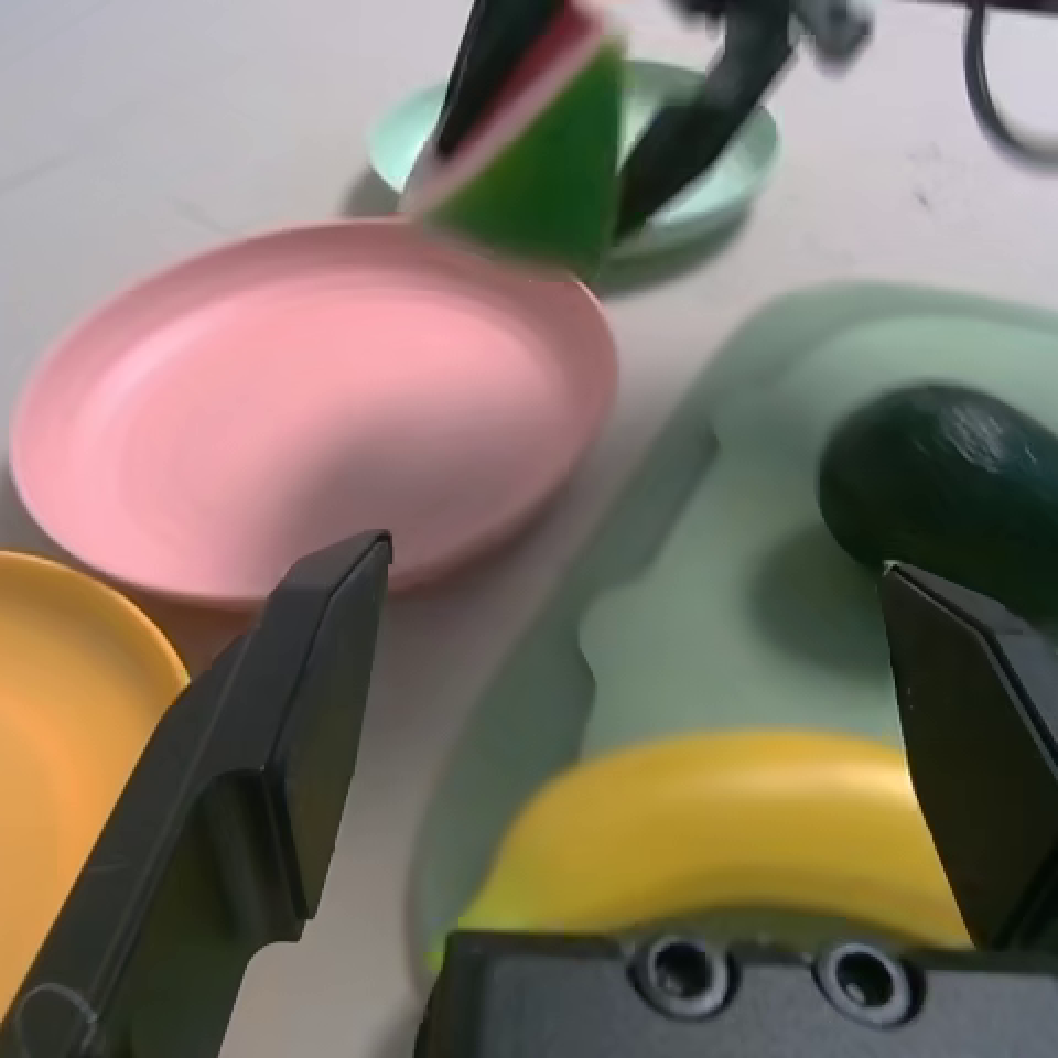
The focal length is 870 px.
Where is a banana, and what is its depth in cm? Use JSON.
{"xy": [801, 821], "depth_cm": 17.7}
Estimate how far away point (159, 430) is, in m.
0.300
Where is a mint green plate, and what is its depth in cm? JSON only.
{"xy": [699, 219], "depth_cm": 37.3}
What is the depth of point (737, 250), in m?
0.384
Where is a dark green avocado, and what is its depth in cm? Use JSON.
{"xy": [944, 479], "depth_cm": 21.4}
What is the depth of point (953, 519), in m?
0.216
